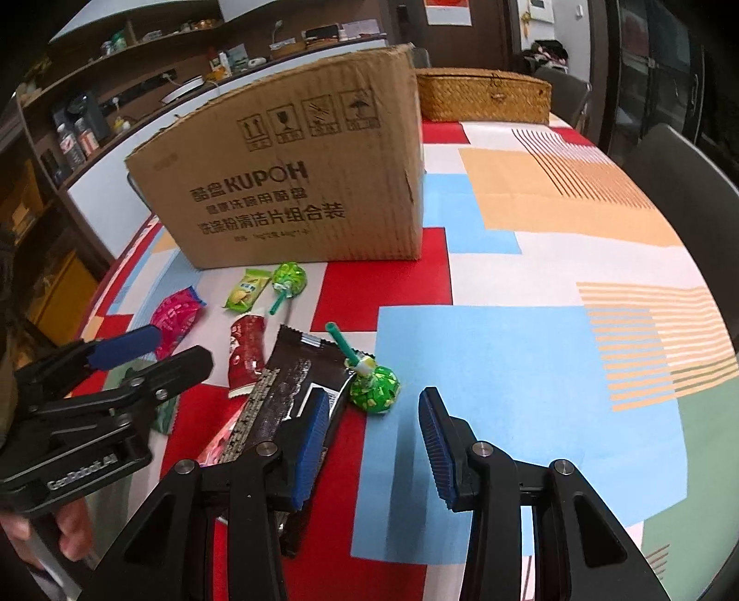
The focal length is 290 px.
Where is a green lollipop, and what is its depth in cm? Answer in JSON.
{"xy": [288, 278], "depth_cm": 19.8}
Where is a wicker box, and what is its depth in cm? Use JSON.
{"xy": [452, 95], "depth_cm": 36.0}
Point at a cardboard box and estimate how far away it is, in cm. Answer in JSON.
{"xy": [304, 163], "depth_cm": 14.8}
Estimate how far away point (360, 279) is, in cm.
21.1
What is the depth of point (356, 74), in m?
0.099
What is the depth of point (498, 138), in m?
0.342
